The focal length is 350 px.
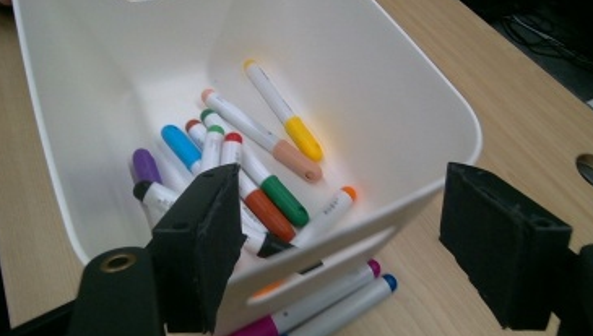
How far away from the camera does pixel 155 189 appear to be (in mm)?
260

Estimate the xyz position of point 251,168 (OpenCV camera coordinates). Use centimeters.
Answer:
(-3.6, 0.0, 28.4)

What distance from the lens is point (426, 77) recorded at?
0.190m

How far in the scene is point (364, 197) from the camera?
0.290 metres

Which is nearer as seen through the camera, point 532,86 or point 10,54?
point 10,54

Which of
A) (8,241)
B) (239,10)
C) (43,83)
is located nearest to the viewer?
(43,83)

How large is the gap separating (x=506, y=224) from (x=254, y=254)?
21.0 centimetres

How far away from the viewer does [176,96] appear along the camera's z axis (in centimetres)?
33.6

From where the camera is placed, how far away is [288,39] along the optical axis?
0.321 meters

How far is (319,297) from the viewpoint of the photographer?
244 millimetres

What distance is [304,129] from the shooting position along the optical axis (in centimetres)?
31.3

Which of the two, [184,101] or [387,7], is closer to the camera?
[184,101]

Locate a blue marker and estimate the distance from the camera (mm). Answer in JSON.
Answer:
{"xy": [333, 312], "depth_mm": 240}

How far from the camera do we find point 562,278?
0.065m

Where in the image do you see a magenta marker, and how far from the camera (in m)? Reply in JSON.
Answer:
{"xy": [293, 315], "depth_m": 0.236}

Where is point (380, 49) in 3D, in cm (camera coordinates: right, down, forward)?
(5.3, -7.4, 21.8)

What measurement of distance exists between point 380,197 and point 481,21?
374 millimetres

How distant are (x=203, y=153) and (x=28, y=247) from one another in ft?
0.445

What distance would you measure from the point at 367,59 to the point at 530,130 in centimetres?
26.0
